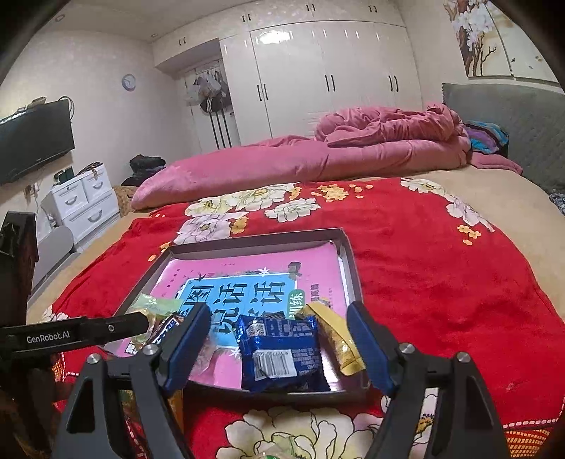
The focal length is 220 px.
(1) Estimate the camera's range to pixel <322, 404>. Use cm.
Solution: It's roughly 13.6 cm from the lens.
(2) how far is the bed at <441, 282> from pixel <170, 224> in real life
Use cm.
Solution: Approximately 56.7 cm.
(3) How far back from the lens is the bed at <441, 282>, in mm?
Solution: Its depth is about 201 mm.
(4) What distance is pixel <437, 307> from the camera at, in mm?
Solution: 179 mm, roughly.
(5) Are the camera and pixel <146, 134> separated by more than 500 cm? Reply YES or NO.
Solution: NO
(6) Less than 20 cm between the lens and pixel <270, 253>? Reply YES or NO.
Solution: NO
